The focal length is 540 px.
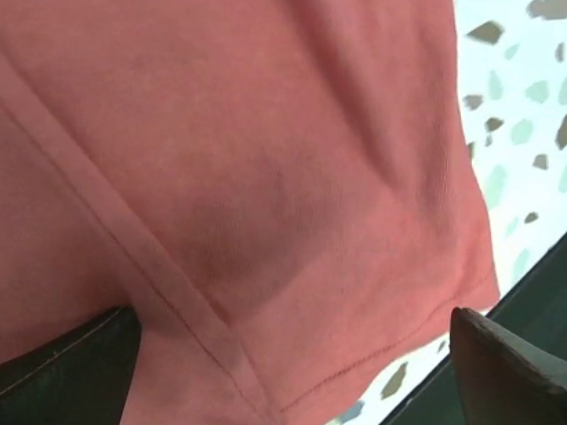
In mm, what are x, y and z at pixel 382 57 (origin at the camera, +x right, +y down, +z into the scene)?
(30, -47, 161)

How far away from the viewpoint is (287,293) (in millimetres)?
172

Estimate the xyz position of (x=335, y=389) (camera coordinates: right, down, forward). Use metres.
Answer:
(0.020, 0.068, 0.204)

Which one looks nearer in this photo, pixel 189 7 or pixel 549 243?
pixel 189 7

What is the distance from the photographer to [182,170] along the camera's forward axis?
143 mm

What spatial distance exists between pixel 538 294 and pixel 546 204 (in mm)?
54

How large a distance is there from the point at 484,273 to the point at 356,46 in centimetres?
13.1

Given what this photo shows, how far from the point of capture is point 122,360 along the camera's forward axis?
0.137 m

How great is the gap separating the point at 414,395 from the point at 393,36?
0.170 meters

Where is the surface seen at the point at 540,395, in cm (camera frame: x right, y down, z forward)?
(4.3, 3.0, 8.5)

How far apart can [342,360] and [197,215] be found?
87 millimetres

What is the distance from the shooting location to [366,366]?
21.0 cm

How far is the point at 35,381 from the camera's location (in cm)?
9.5

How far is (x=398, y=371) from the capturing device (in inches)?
9.32

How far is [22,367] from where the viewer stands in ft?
0.329

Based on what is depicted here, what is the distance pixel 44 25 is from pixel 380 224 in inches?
4.54

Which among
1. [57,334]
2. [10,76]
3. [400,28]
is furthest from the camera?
[400,28]

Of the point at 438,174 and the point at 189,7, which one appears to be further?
the point at 438,174

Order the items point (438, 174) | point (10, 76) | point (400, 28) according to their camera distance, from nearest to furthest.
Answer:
1. point (10, 76)
2. point (400, 28)
3. point (438, 174)

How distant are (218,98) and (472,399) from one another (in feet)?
0.319

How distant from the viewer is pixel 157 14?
0.420 ft

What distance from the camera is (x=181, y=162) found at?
0.142 meters

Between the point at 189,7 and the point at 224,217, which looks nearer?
the point at 189,7
